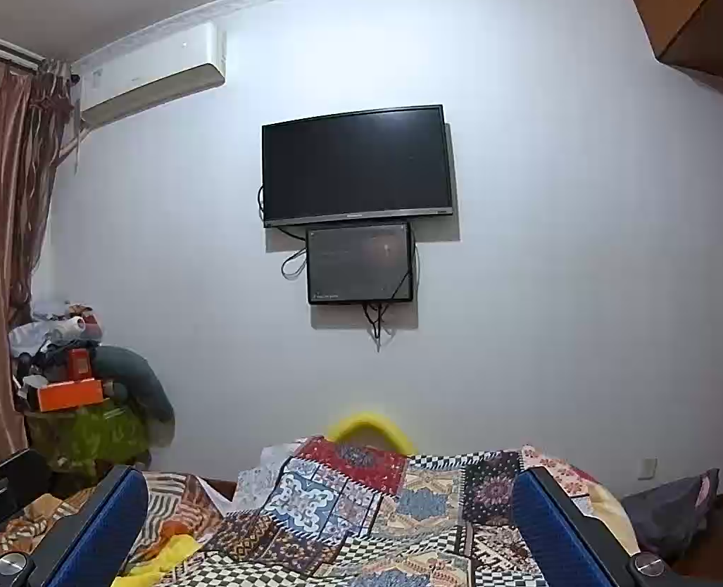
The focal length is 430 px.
foreground pick, pixel 236,275 vs pixel 353,480: pixel 353,480
foreground pick, pixel 89,111 vs pixel 566,177: pixel 566,177
foreground pick, pixel 33,245 vs pixel 522,405: pixel 522,405
pixel 415,134 depth value (m): 1.59
